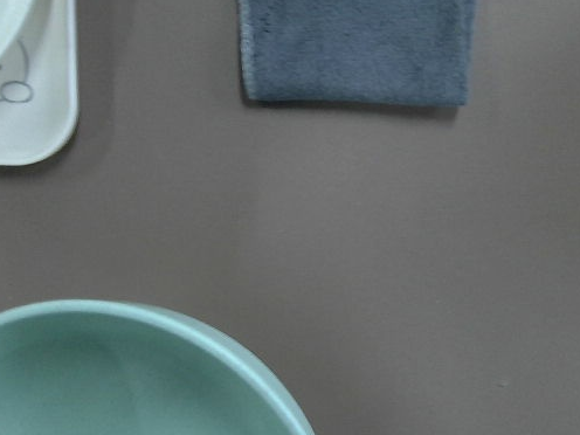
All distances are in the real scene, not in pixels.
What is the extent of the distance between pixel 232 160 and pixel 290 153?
0.034 meters

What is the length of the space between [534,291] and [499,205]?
0.055 m

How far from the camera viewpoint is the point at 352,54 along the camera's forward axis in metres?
0.298

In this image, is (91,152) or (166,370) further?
(91,152)

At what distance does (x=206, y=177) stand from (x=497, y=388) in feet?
0.693

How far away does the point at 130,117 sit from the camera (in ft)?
1.016

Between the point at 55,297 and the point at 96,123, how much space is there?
0.342ft

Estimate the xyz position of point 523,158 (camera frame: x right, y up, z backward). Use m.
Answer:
(0.133, 0.034, -0.310)

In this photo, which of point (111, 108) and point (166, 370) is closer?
point (166, 370)

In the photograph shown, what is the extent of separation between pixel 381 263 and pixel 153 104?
159 mm

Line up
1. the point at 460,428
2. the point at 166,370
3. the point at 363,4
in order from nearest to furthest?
1. the point at 166,370
2. the point at 363,4
3. the point at 460,428

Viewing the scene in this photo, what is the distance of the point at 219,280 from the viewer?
0.314 metres

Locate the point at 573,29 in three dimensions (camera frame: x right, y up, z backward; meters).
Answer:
(0.159, 0.105, -0.307)

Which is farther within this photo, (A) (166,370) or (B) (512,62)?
(B) (512,62)

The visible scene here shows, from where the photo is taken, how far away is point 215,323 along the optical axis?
31.5cm

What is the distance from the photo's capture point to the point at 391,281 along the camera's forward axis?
1.030 ft

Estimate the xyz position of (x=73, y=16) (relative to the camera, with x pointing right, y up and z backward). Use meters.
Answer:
(-0.121, 0.112, -0.306)

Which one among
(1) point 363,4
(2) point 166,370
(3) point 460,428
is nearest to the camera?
(2) point 166,370

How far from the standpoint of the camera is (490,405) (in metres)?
0.317

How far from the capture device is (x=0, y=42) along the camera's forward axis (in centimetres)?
29.3

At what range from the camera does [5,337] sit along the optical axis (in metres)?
0.169

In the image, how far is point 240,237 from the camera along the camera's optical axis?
31.3cm

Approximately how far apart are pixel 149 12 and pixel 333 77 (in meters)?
0.110
